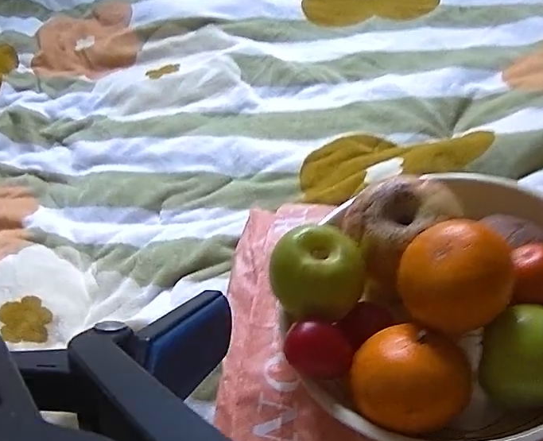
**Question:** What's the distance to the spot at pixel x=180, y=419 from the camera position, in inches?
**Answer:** 3.1in

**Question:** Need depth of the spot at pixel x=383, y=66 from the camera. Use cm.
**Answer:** 91.4cm

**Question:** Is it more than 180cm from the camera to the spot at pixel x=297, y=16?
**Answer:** no

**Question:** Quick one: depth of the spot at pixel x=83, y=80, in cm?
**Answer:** 105.6cm

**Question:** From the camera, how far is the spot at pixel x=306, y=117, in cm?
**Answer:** 86.0cm

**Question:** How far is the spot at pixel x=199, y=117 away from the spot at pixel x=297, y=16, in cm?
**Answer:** 31.9cm

